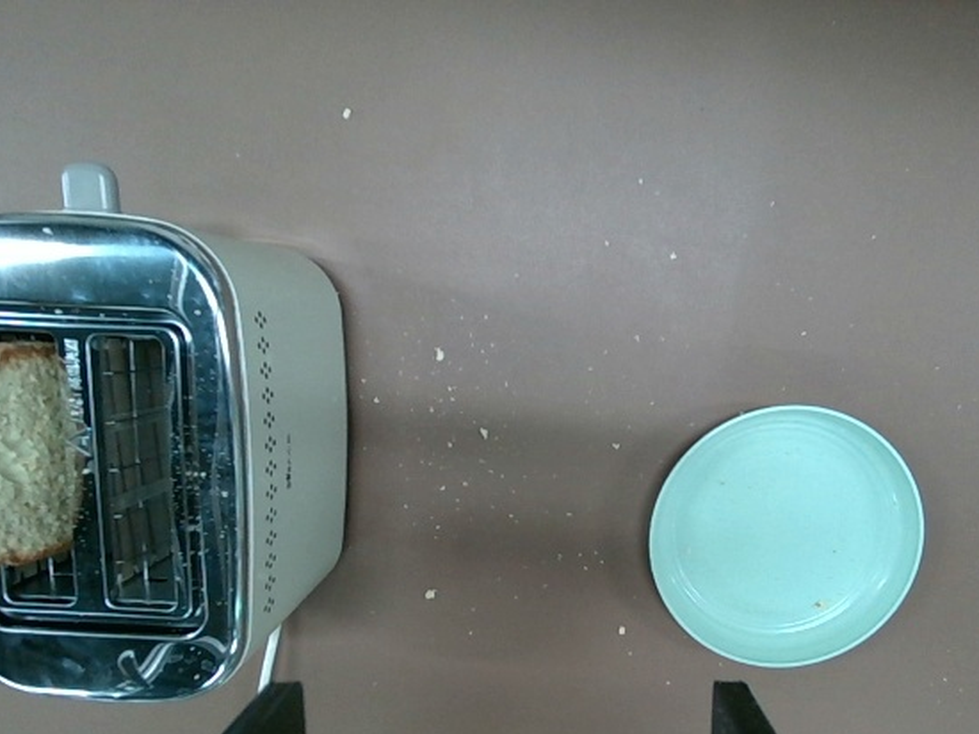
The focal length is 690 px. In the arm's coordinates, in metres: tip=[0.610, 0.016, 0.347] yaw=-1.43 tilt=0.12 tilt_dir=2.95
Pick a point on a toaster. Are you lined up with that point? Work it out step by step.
Toaster: at (280, 448)
Going straight down, the gripper lands at: (558, 424)
Offset right in the image ≈ -0.149 m
Offset up in the image ≈ 0.014 m (as if seen from straight overhead; perspective puts the point's pixel below the landing spot)
Image right, in the arm's axes = (cos(yaw), sin(yaw)) = (cos(-1.43), sin(-1.43)) = (0.140, -0.990)
Image up, in the arm's axes = (-sin(yaw), cos(yaw)) = (0.990, 0.140)
Move = offset right × image right + offset up × image up = -0.149 × (0.140, -0.990) + 0.014 × (0.990, 0.140) = (-0.007, 0.149) m
Goal = tip + move = (0.610, 0.016) + (-0.007, 0.149) = (0.603, 0.165) m
Length of the move = √((-0.007)² + 0.149²) = 0.149 m
Lined up (within 0.02 m)? 0.149 ≥ 0.02, so no
